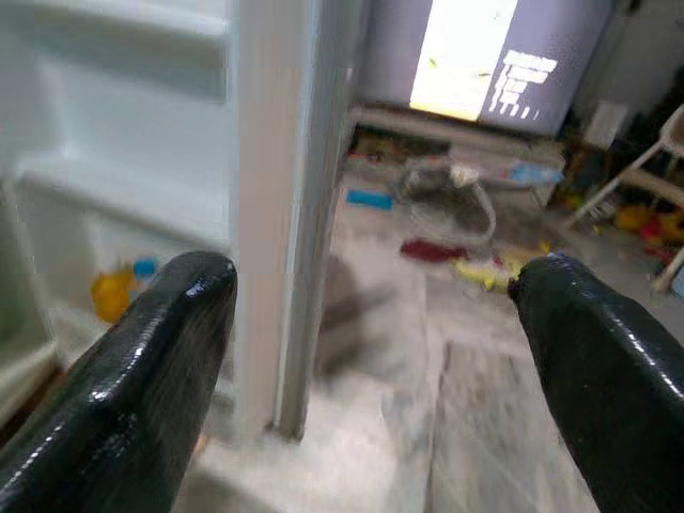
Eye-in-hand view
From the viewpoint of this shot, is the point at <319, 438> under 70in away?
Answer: Yes
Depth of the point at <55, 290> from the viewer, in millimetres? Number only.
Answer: 611
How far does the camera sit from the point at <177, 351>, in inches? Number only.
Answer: 2.7
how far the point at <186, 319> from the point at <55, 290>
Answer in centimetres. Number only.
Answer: 66.2
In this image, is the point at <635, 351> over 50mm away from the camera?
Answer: Yes
